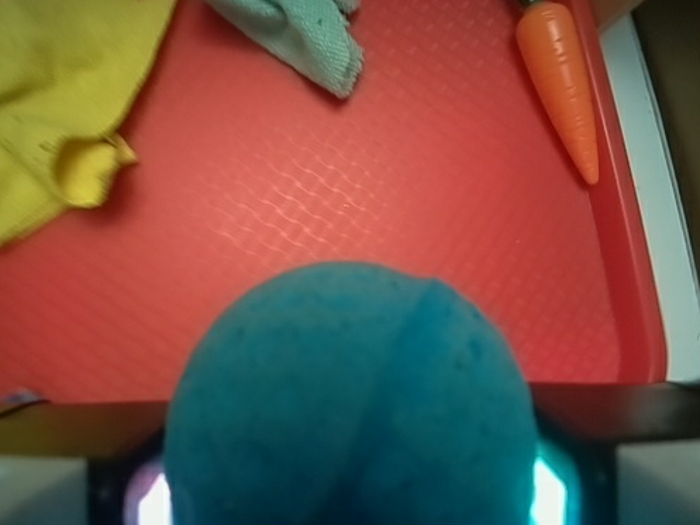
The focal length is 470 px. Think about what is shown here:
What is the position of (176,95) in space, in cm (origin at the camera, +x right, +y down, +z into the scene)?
(-8.8, -8.5, 23.0)

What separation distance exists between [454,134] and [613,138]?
0.084 m

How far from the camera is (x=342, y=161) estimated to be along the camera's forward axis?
0.794ft

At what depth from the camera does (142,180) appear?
0.226m

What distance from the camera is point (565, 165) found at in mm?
259

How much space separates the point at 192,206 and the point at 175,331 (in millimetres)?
63

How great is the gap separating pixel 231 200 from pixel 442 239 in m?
0.112

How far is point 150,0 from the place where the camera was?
225 mm

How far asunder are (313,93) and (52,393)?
199mm

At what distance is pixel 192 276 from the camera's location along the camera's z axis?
22.7 cm

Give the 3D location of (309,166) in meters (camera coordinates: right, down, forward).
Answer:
(-0.021, -0.049, 0.239)

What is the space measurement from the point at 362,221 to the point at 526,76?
0.411 feet

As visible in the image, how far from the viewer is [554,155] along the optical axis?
0.847 ft

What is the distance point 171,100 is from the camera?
0.230 metres

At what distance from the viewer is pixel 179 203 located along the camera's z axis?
228 millimetres

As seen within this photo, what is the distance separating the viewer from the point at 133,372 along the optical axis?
22.1 cm

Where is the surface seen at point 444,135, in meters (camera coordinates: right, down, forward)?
(0.051, -0.068, 0.251)

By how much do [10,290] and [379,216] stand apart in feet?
0.615
